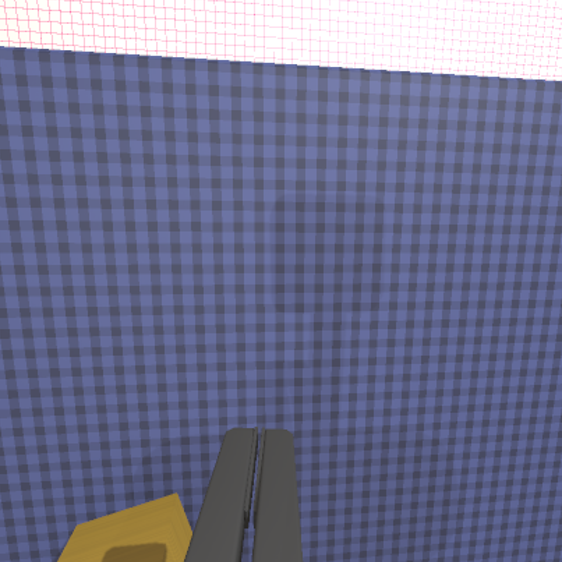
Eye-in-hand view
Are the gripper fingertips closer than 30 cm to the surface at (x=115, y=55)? yes
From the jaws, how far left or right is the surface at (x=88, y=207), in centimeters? left 7.0 cm
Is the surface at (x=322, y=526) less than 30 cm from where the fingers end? yes
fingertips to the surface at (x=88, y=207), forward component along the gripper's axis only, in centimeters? 8.1 cm
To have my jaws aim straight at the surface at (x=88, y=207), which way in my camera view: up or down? up
